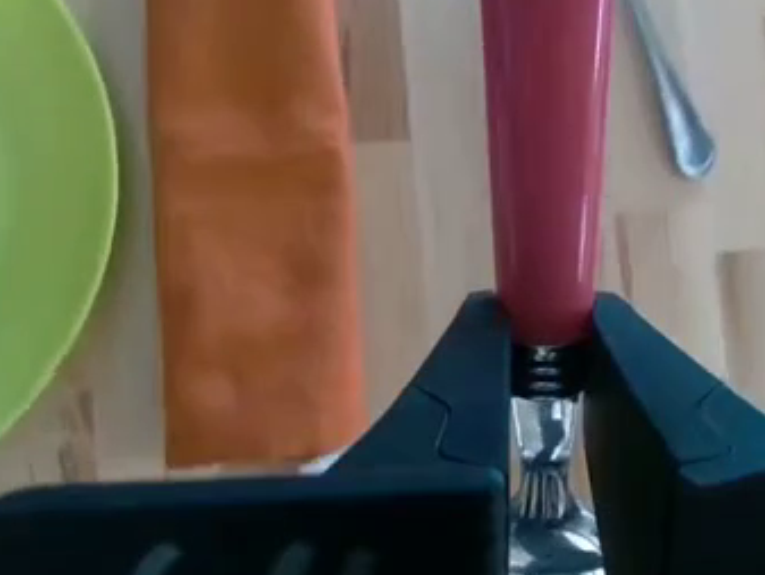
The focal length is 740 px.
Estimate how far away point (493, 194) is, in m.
0.10
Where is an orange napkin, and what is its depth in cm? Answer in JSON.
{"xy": [246, 76], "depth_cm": 28.9}
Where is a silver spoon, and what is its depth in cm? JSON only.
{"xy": [695, 151], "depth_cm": 35.0}
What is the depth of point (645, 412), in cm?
7.2
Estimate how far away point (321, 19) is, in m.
0.30
